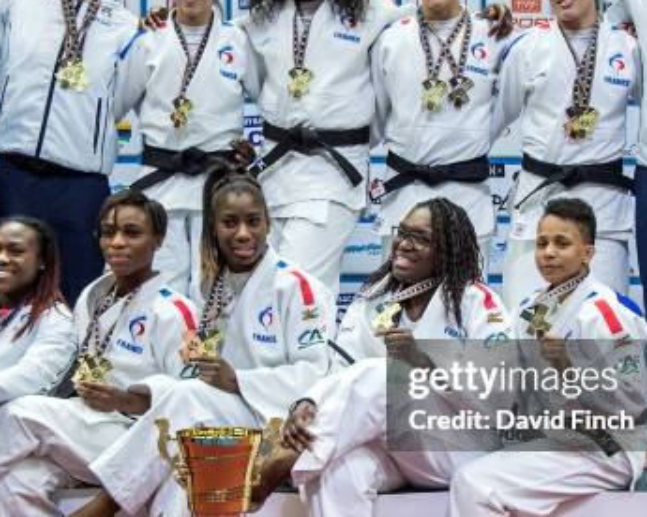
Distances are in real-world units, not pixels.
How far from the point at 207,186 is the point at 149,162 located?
0.46 meters

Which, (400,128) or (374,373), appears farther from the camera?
(400,128)

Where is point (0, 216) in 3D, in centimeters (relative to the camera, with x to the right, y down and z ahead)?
(-118, -15, 491)

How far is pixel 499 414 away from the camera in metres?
4.12

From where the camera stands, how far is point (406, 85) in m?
4.95

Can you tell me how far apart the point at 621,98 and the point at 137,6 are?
251 cm

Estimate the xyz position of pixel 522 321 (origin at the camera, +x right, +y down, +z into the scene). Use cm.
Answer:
(64, 20, 434)

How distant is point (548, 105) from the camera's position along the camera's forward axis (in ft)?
16.0

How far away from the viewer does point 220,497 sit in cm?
365

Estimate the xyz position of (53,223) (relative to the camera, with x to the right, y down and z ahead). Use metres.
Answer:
(-0.99, -0.13, 4.90)

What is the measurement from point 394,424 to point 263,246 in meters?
0.73

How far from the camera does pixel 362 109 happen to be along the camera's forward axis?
16.4 ft

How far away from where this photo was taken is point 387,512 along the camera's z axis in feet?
13.3

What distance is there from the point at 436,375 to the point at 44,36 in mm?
1986

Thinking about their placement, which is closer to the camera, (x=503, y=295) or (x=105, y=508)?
(x=105, y=508)

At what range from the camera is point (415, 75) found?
494cm

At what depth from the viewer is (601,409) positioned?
4.09 meters

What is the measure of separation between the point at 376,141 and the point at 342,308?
140 cm

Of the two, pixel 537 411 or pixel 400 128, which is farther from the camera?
pixel 400 128

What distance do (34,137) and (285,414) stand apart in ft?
4.99

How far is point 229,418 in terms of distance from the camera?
402 cm
